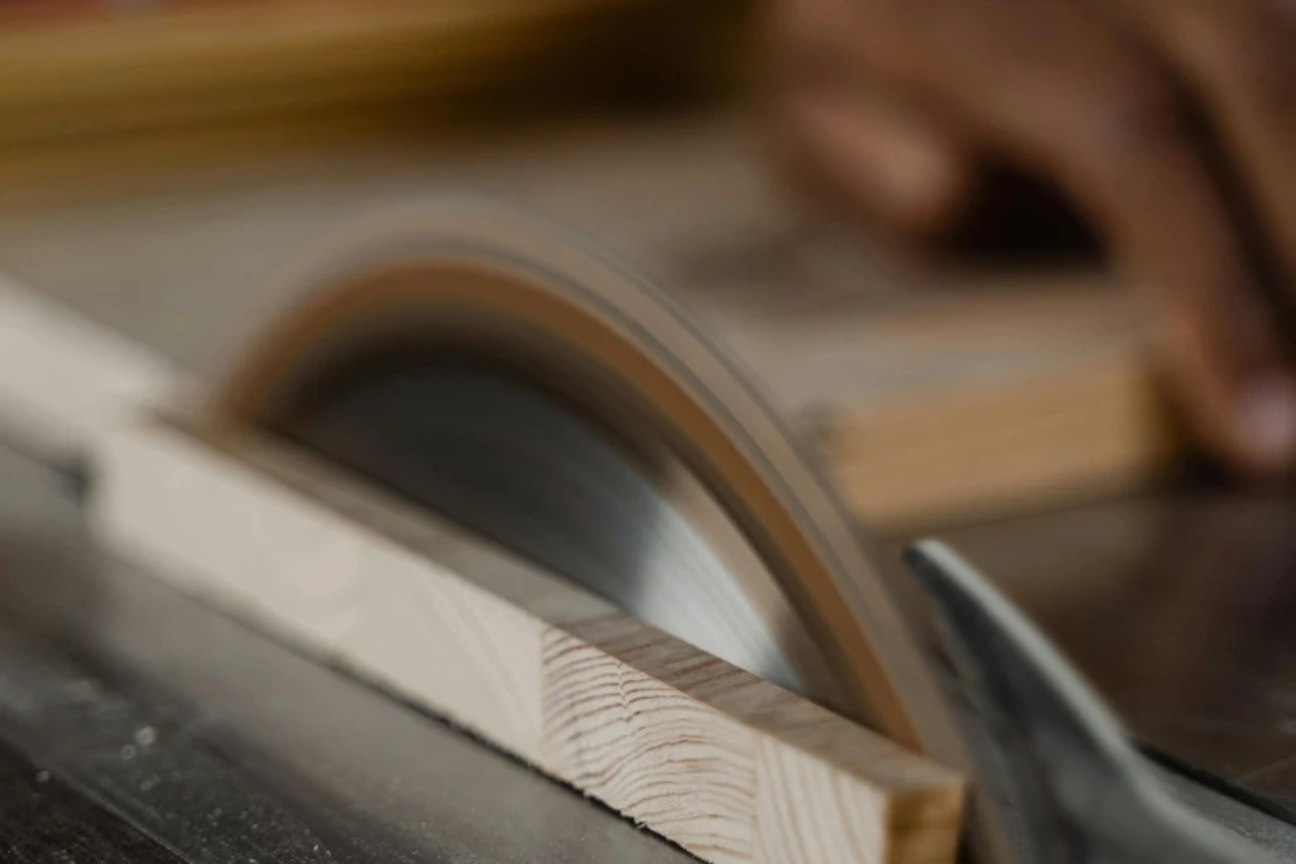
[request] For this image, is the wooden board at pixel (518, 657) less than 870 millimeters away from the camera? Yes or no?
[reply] Yes
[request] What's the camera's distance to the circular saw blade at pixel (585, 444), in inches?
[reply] Looks like 23.3 inches.
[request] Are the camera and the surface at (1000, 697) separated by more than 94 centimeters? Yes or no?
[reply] No
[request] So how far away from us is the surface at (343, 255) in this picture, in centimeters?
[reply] Looks like 66.5 centimeters.
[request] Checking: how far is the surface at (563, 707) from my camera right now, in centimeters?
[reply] Close to 54.1 centimeters.
